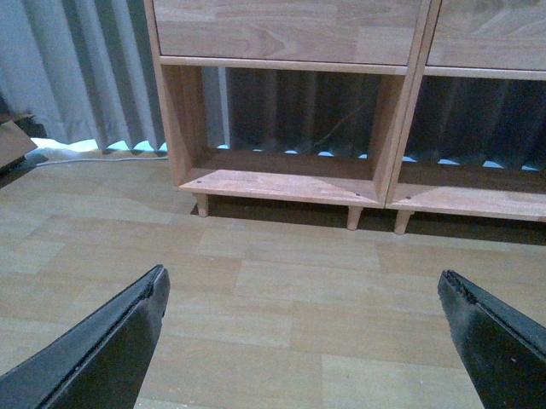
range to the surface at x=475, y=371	8.6 cm.
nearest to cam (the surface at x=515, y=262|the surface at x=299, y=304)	The surface at x=299, y=304.
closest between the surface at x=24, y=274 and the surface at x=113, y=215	The surface at x=24, y=274.
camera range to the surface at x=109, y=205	110.8 cm.
